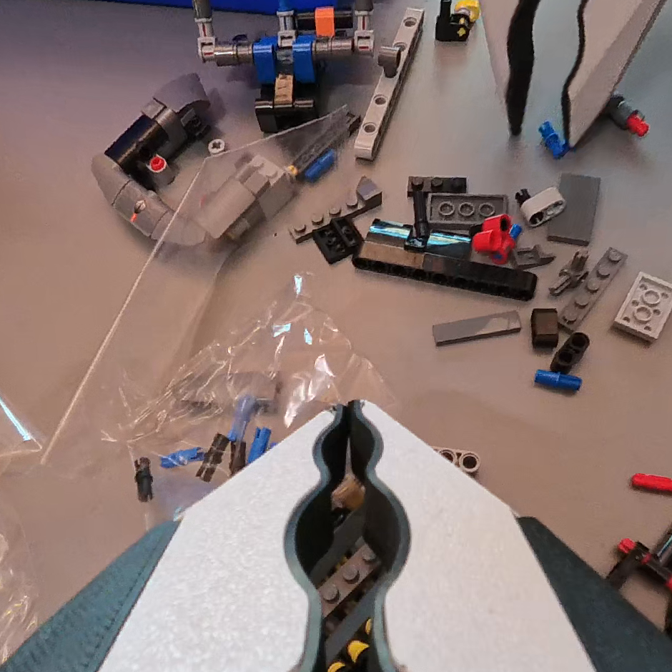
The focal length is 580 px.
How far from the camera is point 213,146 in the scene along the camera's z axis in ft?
0.926

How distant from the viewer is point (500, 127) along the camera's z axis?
0.276 m

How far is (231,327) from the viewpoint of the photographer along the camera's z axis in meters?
0.235

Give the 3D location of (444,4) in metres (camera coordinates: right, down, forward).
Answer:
(0.049, -0.140, 0.299)

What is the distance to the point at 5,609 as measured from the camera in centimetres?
18.2

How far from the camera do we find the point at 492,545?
84mm

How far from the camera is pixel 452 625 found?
69 millimetres

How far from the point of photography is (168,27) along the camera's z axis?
0.331m

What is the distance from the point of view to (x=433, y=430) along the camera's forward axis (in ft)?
0.668

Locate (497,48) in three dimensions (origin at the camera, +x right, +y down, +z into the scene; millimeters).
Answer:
(61, -102, 248)

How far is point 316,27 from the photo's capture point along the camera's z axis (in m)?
0.292

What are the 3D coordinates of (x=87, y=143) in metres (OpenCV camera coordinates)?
(-0.113, -0.081, 0.296)
